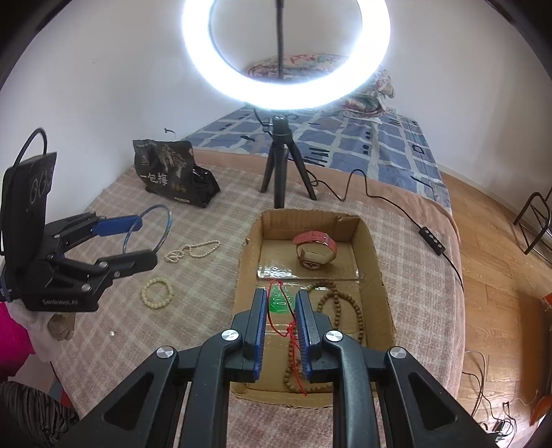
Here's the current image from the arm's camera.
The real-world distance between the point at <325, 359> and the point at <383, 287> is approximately 20.3 cm.
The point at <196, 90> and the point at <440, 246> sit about 102.6 cm from each other.
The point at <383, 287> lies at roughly 23.8 cm from the camera.
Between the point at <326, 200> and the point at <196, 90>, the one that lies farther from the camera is the point at <196, 90>.
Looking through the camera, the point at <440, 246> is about 33.4 cm away.
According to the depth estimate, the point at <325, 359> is 7.0 cm from the camera.
